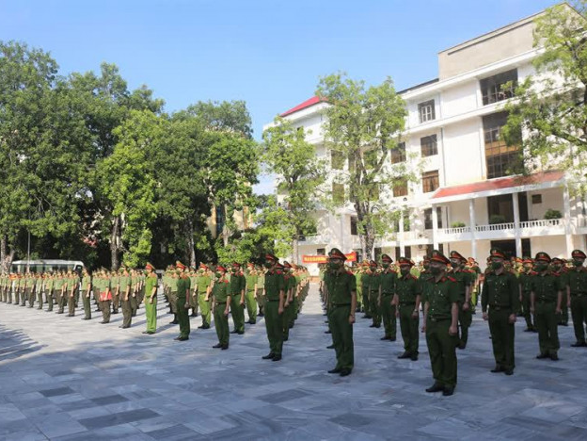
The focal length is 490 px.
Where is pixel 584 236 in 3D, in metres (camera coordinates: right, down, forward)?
(17.92, 1.01, 30.41)

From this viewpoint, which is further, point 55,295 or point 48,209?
point 48,209

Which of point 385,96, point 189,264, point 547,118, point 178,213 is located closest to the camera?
point 547,118

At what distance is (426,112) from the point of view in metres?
38.9

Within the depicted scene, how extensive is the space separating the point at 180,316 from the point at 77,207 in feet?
101

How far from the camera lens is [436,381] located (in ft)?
21.8

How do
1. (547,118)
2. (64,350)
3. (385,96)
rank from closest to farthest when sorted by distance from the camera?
1. (64,350)
2. (547,118)
3. (385,96)

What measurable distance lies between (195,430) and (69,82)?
40.9 metres

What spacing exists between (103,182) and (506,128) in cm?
2708

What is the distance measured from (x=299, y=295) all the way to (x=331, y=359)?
886 centimetres

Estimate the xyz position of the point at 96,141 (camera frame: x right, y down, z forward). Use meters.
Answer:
(-16.36, -6.52, 40.94)

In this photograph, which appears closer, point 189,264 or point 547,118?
point 547,118

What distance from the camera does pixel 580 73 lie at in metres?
20.6

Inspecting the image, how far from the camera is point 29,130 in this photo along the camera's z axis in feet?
112

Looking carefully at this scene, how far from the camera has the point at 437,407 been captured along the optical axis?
5.93 meters

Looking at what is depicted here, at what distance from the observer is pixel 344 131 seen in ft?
103

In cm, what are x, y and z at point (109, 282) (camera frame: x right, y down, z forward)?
(-629, 211, 1688)

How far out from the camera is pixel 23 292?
25.7 meters

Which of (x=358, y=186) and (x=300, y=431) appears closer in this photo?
(x=300, y=431)

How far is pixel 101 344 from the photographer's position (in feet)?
38.1

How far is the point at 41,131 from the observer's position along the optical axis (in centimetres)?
3478

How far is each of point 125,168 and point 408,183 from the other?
2197cm

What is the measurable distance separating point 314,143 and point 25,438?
40.2 m
